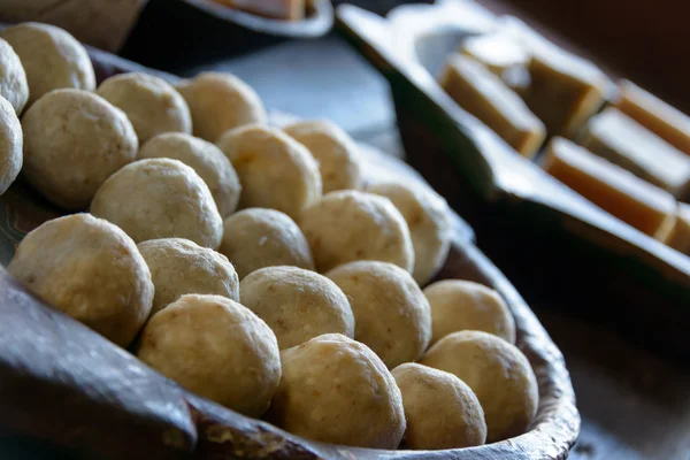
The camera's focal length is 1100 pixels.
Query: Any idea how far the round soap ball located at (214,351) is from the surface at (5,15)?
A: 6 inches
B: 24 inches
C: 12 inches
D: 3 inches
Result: C
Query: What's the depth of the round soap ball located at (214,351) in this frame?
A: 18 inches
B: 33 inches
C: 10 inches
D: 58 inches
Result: A
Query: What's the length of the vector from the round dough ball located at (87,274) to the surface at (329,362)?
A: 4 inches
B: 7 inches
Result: A
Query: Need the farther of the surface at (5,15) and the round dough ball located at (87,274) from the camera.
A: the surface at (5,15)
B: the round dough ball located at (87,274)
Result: A
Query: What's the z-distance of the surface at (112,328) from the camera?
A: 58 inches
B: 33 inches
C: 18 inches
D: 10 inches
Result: C
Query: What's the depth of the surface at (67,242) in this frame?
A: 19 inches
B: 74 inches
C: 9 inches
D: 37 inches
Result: A
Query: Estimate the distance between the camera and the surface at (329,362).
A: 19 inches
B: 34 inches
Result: A
